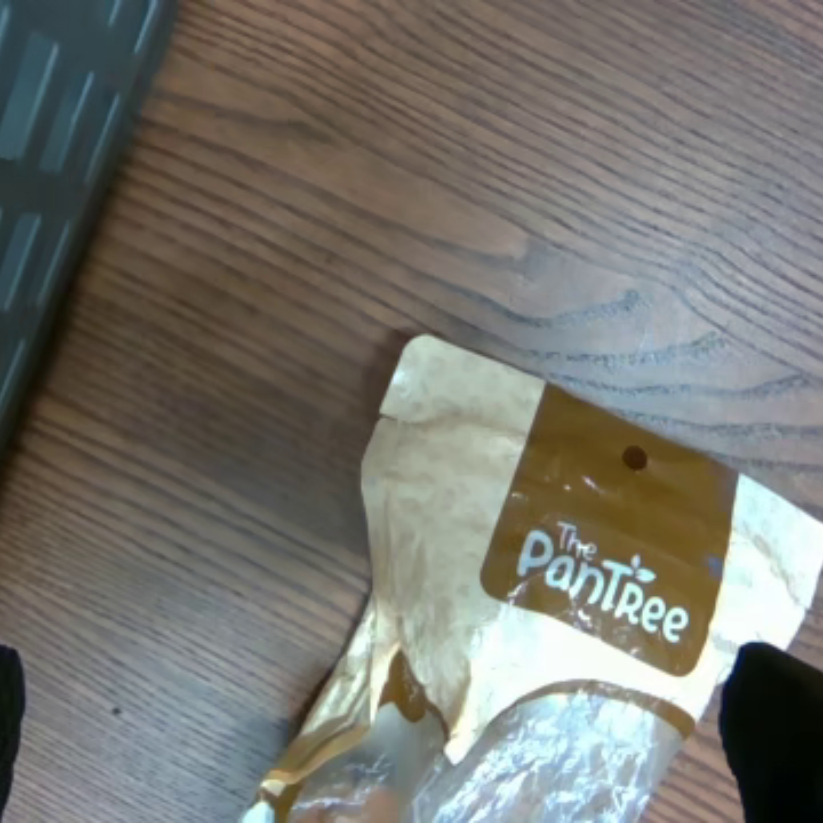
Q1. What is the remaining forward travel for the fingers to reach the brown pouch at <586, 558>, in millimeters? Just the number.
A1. 99

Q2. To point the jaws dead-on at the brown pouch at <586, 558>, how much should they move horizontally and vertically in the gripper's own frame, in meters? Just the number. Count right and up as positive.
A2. [0.063, -0.057]

